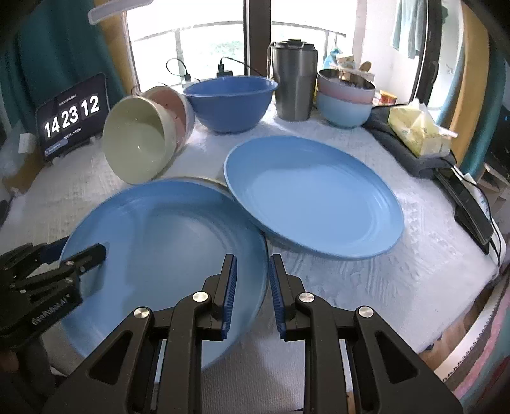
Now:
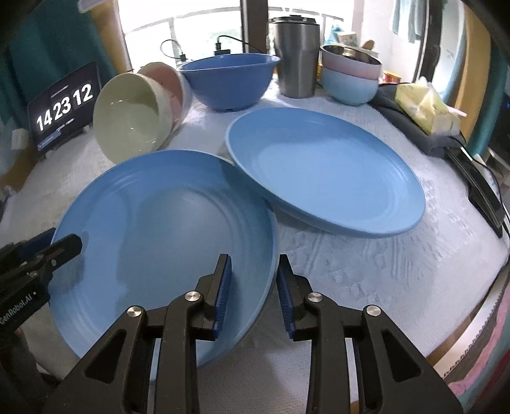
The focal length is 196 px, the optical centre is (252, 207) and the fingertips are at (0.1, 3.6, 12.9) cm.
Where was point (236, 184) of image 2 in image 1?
[231, 207]
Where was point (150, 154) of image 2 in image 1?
[158, 181]
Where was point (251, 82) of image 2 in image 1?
[250, 107]
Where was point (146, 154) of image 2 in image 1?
[155, 181]
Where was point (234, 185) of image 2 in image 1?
[229, 208]
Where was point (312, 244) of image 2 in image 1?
[295, 261]
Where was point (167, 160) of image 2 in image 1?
[172, 188]
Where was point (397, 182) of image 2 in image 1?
[380, 206]
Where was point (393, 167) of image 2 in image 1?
[378, 192]
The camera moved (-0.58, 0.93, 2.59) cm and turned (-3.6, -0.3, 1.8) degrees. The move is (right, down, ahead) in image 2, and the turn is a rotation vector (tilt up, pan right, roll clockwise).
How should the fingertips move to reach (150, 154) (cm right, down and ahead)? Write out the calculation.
Match in image 1: (158, 181)
Lens distortion: too large to triangulate
Depth ≈ 17.9 cm
Right of the camera ≈ -10.6 cm
Down from the camera ≈ -5.5 cm
Offset = (right, down, depth) − fingertips = (-10.6, -5.5, 17.9) − (0.1, 3.6, 12.9) = (-10.7, -9.1, 5.0) cm
Between the fingers? no
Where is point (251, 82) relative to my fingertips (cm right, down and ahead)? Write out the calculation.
Match in image 1: (250, 107)
Lens distortion: too large to triangulate
Depth ≈ 23.2 cm
Right of the camera ≈ -0.2 cm
Down from the camera ≈ -17.5 cm
Offset = (right, down, depth) − fingertips = (-0.2, -17.5, 23.2) − (0.1, 3.6, 12.9) = (-0.3, -21.1, 10.3) cm
Between the fingers? no
